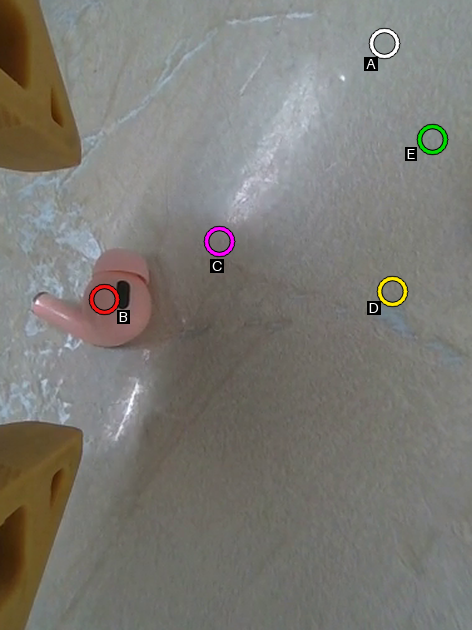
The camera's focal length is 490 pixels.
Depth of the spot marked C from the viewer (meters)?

0.114 meters

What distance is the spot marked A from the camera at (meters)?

0.110 meters

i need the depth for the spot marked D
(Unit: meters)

0.101 meters

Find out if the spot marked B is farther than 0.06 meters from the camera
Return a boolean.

true

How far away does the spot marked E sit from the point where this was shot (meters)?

0.104 meters

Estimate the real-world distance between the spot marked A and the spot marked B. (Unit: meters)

0.087 meters

